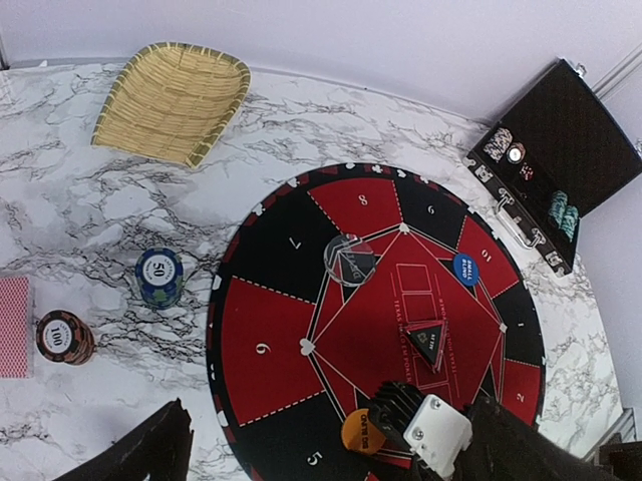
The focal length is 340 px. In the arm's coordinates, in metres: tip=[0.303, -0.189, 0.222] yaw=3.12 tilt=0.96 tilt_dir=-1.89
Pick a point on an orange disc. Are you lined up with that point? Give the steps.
Orange disc: at (362, 438)
Going straight down, the gripper lands at: (238, 409)
Error right in the picture ≈ 0.121 m
Error up in the picture ≈ -0.028 m
Picture right, in the arm's axes = (cos(yaw), sin(yaw)) = (cos(3.12), sin(3.12)) = (-1.000, 0.022)
Picture up, in the arm's axes = (-sin(yaw), cos(yaw)) = (-0.022, -1.000)
Move = error right · picture right + error up · picture up = 0.121 · (-1.000, 0.022) + (-0.028) · (-0.022, -1.000) = (-0.120, 0.031) m
Goal = tip + move = (0.303, -0.189) + (-0.120, 0.031) = (0.183, -0.158) m
Distance to move = √((-0.120)² + 0.031²) = 0.124 m
Lined up (within 0.02 m)? 0.124 ≥ 0.02, so no
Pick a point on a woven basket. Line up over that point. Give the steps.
Woven basket: at (173, 100)
Going straight down, the gripper lands at: (238, 409)
Error right in the picture ≈ -0.129 m
Error up in the picture ≈ 0.346 m
Picture right, in the arm's axes = (cos(yaw), sin(yaw)) = (cos(3.12), sin(3.12)) = (-1.000, 0.022)
Picture up, in the arm's axes = (-sin(yaw), cos(yaw)) = (-0.022, -1.000)
Move = error right · picture right + error up · picture up = -0.129 · (-1.000, 0.022) + 0.346 · (-0.022, -1.000) = (0.121, -0.349) m
Goal = tip + move = (0.303, -0.189) + (0.121, -0.349) = (0.424, -0.538) m
Distance to move = √(0.121² + (-0.349)²) = 0.369 m
Lined up before moving (within 0.02 m)? 0.369 ≥ 0.02, so no
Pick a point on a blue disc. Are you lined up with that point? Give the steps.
Blue disc: at (466, 271)
Going straight down, the gripper lands at: (238, 409)
Error right in the picture ≈ 0.291 m
Error up in the picture ≈ 0.173 m
Picture right, in the arm's axes = (cos(yaw), sin(yaw)) = (cos(3.12), sin(3.12)) = (-1.000, 0.022)
Picture up, in the arm's axes = (-sin(yaw), cos(yaw)) = (-0.022, -1.000)
Move = error right · picture right + error up · picture up = 0.291 · (-1.000, 0.022) + 0.173 · (-0.022, -1.000) = (-0.295, -0.167) m
Goal = tip + move = (0.303, -0.189) + (-0.295, -0.167) = (0.008, -0.356) m
Distance to move = √((-0.295)² + (-0.167)²) = 0.339 m
Lined up (within 0.02 m)? 0.339 ≥ 0.02, so no
